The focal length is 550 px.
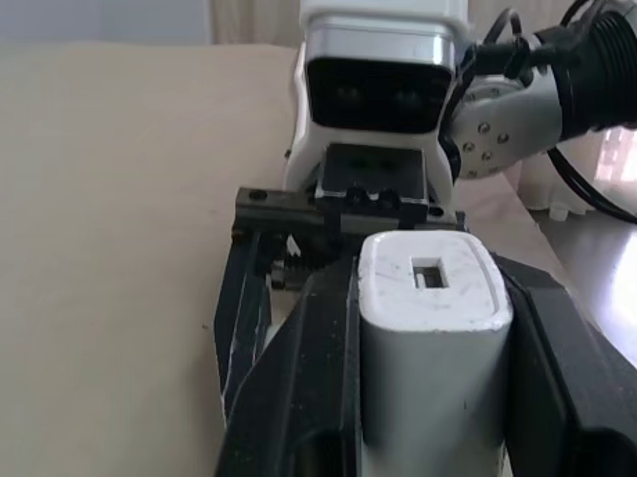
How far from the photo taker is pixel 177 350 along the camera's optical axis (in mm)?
205

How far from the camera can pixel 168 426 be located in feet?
0.580

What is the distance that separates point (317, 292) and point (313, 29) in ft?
0.299

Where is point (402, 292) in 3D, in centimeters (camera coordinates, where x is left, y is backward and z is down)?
(-1.3, -8.1, 0.8)

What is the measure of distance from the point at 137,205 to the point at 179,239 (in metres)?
0.047

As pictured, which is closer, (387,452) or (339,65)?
(387,452)

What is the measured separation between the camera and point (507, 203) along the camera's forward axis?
308mm

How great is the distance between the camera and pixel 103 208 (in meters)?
0.307

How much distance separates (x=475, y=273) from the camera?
8.5cm

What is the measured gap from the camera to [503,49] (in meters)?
0.177

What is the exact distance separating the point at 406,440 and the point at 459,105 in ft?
0.639

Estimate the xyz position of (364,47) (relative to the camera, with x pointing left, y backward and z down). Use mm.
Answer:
(-12, -144, -51)

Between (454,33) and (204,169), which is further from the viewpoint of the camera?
(204,169)

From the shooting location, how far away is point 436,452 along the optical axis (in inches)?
3.09

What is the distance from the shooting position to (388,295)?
3.17 inches

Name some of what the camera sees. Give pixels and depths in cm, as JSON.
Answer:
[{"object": "white charger", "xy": [431, 385], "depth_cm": 7.5}]

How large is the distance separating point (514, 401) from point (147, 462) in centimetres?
12.8

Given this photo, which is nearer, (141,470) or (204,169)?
(141,470)
